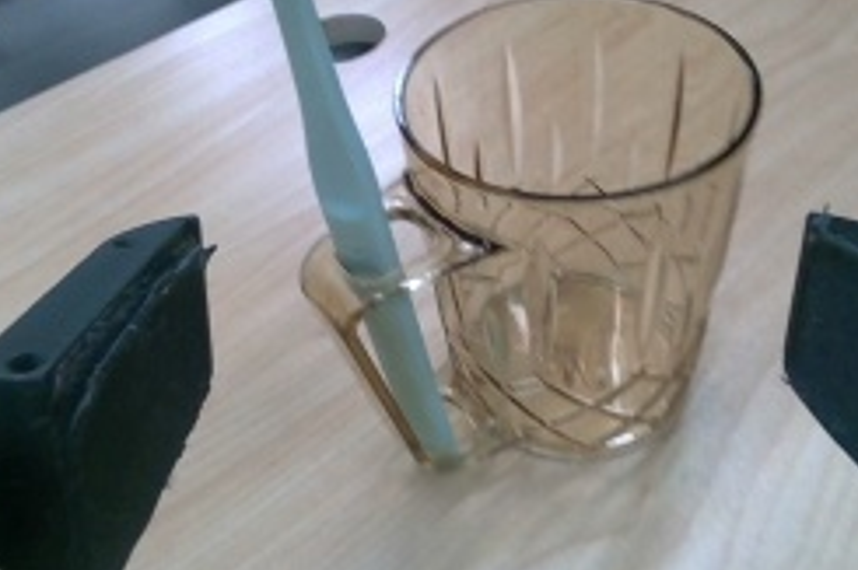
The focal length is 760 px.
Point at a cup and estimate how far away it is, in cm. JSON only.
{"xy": [586, 229], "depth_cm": 14.2}
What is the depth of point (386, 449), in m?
0.218
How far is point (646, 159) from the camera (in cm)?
20.8
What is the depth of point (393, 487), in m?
0.208
